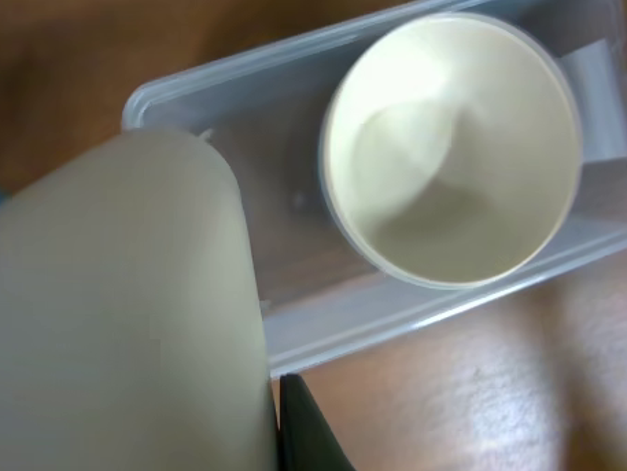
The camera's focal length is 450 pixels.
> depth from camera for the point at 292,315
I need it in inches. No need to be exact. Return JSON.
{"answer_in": 14}
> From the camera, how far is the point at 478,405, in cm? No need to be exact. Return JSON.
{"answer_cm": 41}
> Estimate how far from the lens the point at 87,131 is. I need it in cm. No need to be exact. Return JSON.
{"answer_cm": 33}
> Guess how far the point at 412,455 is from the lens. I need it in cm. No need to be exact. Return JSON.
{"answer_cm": 40}
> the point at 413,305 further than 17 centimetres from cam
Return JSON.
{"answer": true}
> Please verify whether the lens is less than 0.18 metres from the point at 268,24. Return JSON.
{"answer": false}
